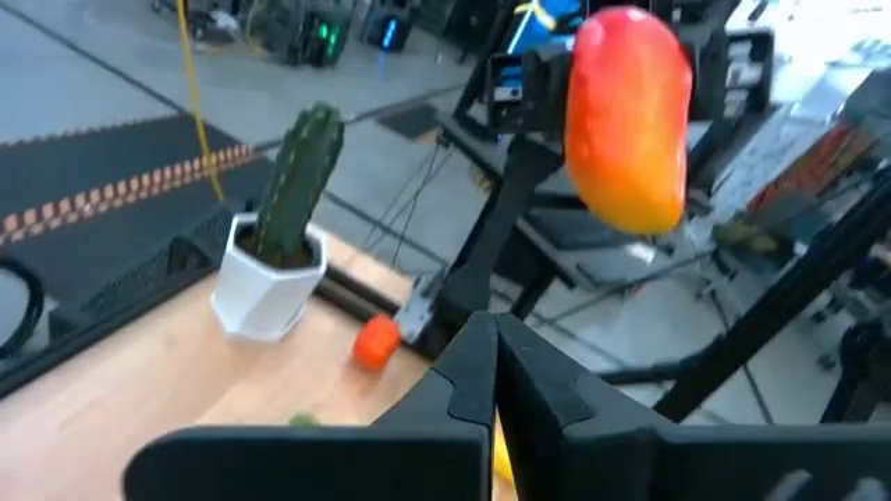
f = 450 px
Input: With x increasing rightward in the image, would sorting the list [the ribbed cactus, the red fruit at x=632, y=75] by ascending x leave it unchanged?
Output: yes
Input: If a plan requires the red fruit at x=632, y=75 to be left of the gripper in the camera view, is that requirement met?
Output: no
Input: With a depth crop keeping only points closer than some threshold, which of the red fruit at x=632, y=75 or the ribbed cactus could be kept while the other is removed?
Output: the red fruit
Input: Taking the gripper as zero, is the ribbed cactus's sideways error toward the camera's right or left?
Output: left
Input: Relative to the red fruit at x=632, y=75, does the ribbed cactus belong to the foreground or the background of the shot?
Output: the background
